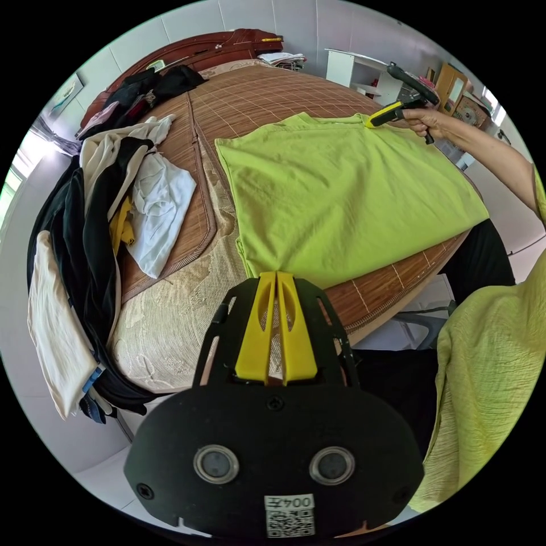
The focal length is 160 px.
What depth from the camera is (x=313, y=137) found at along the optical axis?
0.837ft

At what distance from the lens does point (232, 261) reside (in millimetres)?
200

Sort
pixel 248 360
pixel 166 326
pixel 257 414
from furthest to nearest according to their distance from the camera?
pixel 166 326 > pixel 248 360 > pixel 257 414

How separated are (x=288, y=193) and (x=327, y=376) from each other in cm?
24.2

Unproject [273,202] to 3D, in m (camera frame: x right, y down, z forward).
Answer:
(0.000, -0.111, 0.224)

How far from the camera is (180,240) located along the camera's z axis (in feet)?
0.772

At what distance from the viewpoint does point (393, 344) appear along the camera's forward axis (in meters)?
0.551

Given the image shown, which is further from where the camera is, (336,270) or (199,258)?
(199,258)

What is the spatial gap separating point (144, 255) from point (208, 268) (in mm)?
133

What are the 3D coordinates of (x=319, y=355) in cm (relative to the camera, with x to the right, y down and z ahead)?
(2.1, 3.5, 6.7)

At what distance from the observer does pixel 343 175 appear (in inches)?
8.96

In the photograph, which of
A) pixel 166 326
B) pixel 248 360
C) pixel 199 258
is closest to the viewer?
pixel 248 360

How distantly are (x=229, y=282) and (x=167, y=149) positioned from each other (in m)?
0.493

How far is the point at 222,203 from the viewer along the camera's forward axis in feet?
0.809

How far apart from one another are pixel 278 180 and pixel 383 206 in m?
0.177

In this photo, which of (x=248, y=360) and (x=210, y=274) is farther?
(x=210, y=274)

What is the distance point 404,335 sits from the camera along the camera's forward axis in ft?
1.779

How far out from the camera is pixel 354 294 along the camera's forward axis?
0.177 metres

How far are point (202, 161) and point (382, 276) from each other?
413 mm

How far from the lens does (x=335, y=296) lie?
0.178 meters

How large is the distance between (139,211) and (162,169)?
0.109m

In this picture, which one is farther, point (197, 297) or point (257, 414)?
point (197, 297)

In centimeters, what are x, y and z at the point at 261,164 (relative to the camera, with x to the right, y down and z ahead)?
(-2.1, -19.8, 24.1)
